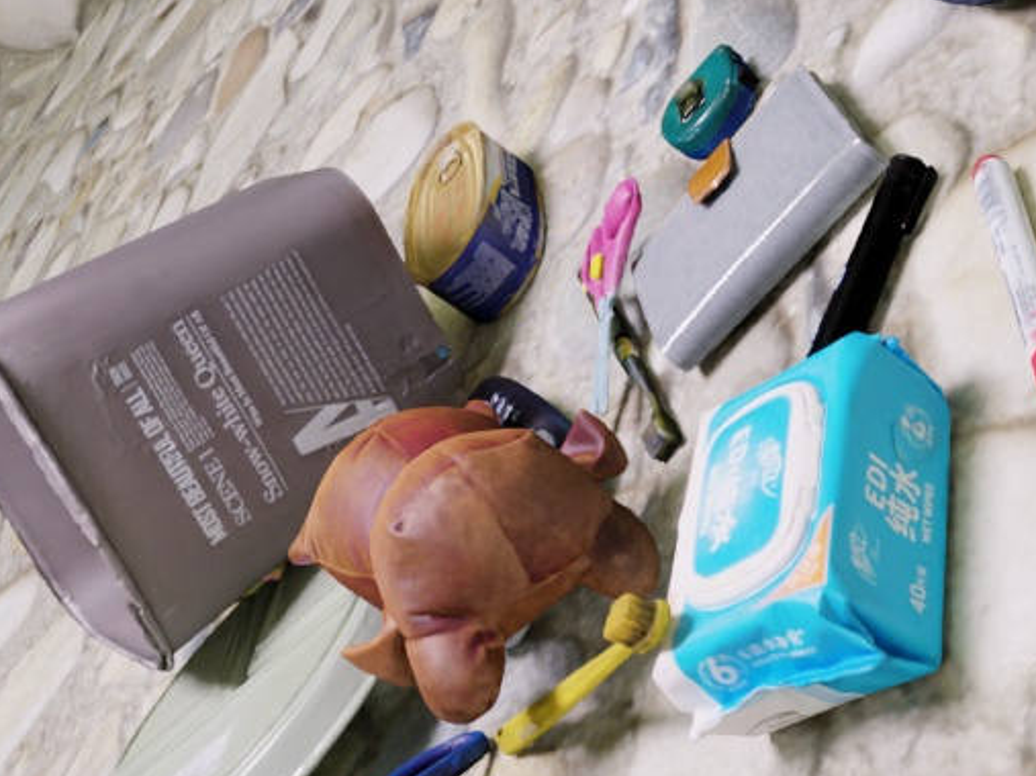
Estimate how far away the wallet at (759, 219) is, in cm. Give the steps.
Opposite edges: (852, 117), (648, 340)
Real span across the view ≈ 13.7 cm
Apparent span = √((852 − 648)² + (340 − 117)²) = 302 px
Focal length ≈ 1880 px
Distance from the camera = focal length × real span ÷ apparent span = 1880 × 13.7 ÷ 302 = 85.3 cm
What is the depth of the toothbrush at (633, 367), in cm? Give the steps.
Opposite edges: (593, 299), (665, 462)
Real span across the view ≈ 8.5 cm
Apparent span = √((665 − 593)² + (462 − 299)²) = 178 px
Distance from the camera = focal length × real span ÷ apparent span = 1880 × 8.5 ÷ 178 = 89.8 cm
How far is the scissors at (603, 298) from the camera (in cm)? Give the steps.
Opposite edges: (625, 178), (589, 411)
Real span across the view ≈ 11.1 cm
Apparent span = √((625 − 589)² + (411 − 178)²) = 236 px
Distance from the camera = focal length × real span ÷ apparent span = 1880 × 11.1 ÷ 236 = 88.4 cm
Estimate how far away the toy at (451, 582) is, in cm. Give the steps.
Opposite edges: (345, 652), (626, 458)
Real span across the view ≈ 14.5 cm
Apparent span = √((626 − 345)² + (652 − 458)²) = 341 px
Distance from the camera = focal length × real span ÷ apparent span = 1880 × 14.5 ÷ 341 = 79.9 cm
